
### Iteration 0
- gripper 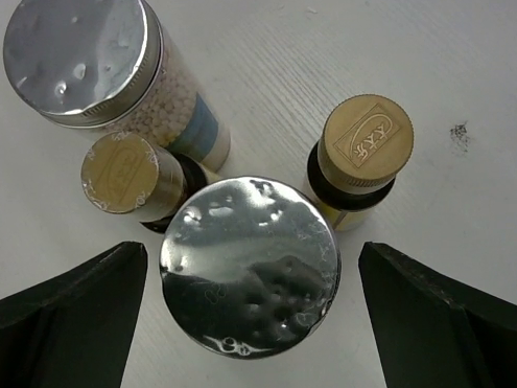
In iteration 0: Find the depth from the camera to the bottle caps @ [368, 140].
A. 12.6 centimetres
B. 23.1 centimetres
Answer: A. 12.6 centimetres

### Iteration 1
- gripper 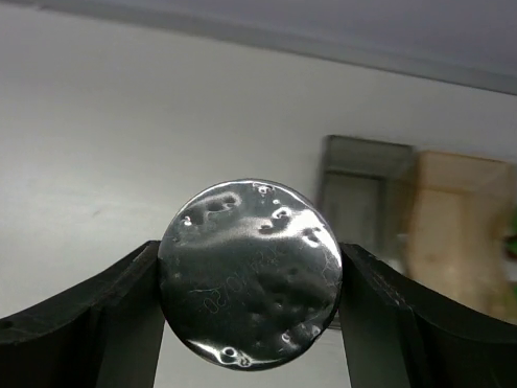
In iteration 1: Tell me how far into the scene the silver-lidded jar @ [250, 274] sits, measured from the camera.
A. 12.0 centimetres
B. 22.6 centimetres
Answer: A. 12.0 centimetres

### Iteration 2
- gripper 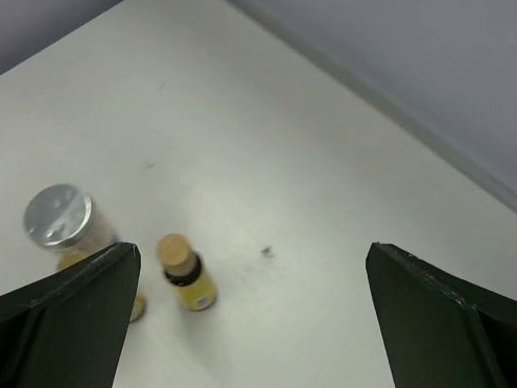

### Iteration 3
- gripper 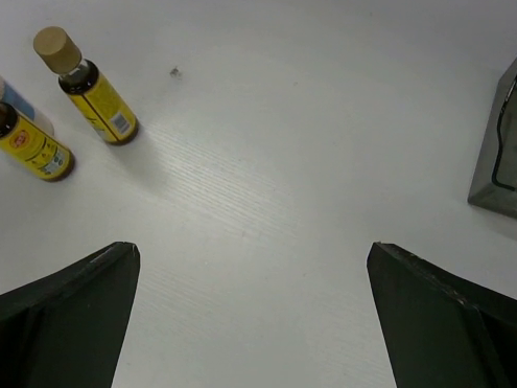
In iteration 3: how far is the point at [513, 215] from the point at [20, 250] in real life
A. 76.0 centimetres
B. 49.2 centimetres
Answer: B. 49.2 centimetres
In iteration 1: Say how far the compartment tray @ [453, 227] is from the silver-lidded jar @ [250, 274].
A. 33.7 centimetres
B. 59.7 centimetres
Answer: A. 33.7 centimetres

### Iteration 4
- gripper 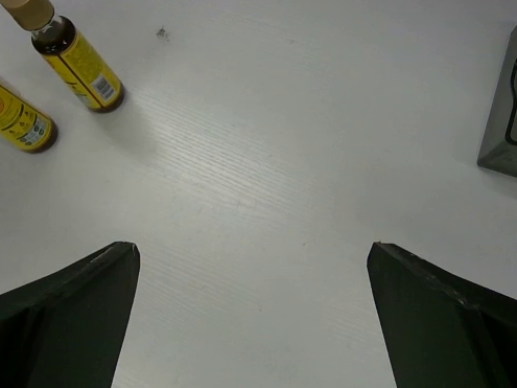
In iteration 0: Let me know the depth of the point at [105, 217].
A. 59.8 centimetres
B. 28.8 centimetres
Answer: B. 28.8 centimetres
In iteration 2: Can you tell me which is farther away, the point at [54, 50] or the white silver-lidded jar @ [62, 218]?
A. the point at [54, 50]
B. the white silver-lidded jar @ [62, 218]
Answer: A. the point at [54, 50]
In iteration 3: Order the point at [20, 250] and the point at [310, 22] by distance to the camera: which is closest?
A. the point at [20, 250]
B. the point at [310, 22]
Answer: A. the point at [20, 250]
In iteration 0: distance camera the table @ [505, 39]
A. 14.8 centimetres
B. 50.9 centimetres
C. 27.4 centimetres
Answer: C. 27.4 centimetres
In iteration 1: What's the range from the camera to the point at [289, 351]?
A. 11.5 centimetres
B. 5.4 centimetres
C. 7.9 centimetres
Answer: A. 11.5 centimetres
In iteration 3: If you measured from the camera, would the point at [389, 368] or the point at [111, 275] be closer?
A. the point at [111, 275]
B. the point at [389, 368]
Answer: A. the point at [111, 275]
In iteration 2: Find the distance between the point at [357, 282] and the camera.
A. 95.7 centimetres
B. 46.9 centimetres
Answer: B. 46.9 centimetres
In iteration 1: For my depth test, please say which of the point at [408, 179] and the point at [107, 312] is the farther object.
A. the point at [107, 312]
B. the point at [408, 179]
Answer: B. the point at [408, 179]
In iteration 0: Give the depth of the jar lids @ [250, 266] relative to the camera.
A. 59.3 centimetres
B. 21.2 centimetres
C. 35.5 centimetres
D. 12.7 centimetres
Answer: D. 12.7 centimetres
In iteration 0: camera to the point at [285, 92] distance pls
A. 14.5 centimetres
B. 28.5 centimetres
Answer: B. 28.5 centimetres
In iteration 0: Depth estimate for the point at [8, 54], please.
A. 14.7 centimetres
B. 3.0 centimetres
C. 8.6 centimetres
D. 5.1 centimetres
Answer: A. 14.7 centimetres
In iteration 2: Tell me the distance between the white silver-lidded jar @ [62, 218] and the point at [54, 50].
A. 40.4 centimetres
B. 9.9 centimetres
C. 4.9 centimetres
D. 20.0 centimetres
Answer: A. 40.4 centimetres
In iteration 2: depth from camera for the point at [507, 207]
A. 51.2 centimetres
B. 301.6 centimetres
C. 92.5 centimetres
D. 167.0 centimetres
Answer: A. 51.2 centimetres
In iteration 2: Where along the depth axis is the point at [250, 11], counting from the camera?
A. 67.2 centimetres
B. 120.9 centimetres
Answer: A. 67.2 centimetres
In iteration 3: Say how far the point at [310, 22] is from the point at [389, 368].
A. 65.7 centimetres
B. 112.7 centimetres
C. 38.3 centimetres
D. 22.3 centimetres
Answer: C. 38.3 centimetres
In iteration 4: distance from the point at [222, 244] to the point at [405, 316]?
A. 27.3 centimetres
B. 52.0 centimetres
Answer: A. 27.3 centimetres
